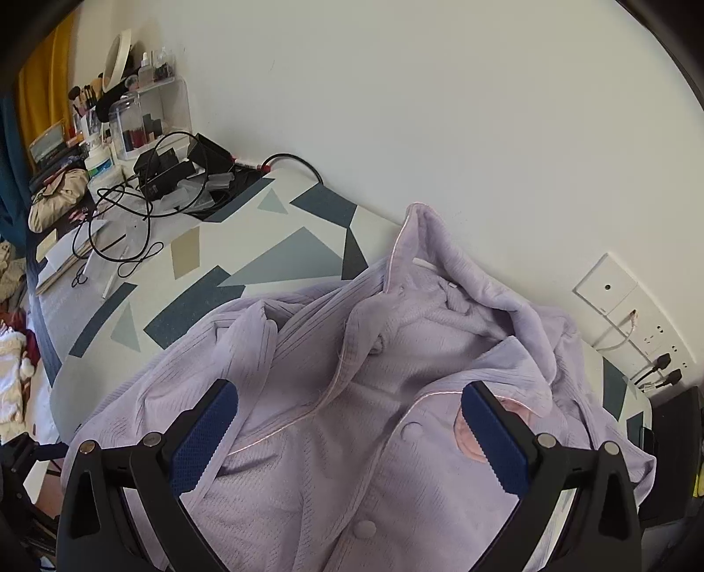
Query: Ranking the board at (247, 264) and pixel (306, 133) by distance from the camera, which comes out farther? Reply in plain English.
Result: Comparing pixel (306, 133) and the board at (247, 264), the more distant object is pixel (306, 133).
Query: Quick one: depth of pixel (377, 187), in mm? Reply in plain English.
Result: Pixel (377, 187) is at a depth of 392 millimeters.
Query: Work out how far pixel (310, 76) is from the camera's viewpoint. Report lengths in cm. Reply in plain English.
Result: Pixel (310, 76) has a depth from the camera of 29.6 centimeters.
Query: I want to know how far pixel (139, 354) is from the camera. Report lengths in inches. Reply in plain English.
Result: Measured from the camera, pixel (139, 354) is 8.8 inches away.
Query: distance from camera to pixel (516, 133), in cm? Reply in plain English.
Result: From where the picture was taken, pixel (516, 133) is about 22.3 centimeters away.
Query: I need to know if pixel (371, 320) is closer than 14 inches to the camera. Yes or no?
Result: Yes.
